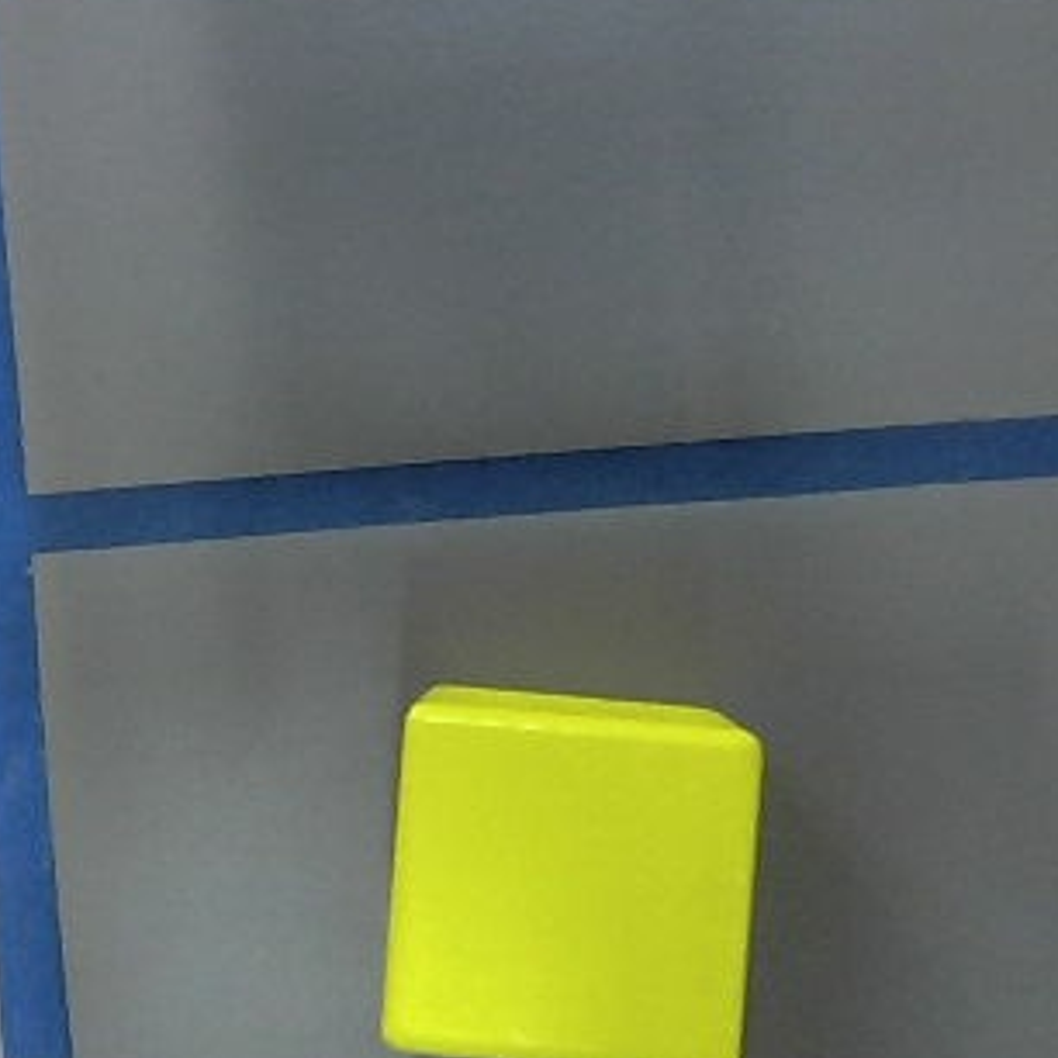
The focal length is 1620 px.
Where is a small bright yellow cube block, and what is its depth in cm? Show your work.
Position in the image: (575, 879)
Opposite edges: (392, 866), (757, 901)
Apparent size = sqrt((757 - 392)^2 + (901 - 866)^2) = 367 px
True size ≈ 5.1 cm
Depth = focal length * true size / apparent size = 1620 * 5.1 / 367 = 22.5 cm
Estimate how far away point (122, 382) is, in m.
0.28
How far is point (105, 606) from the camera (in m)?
0.28
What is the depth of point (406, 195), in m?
0.27
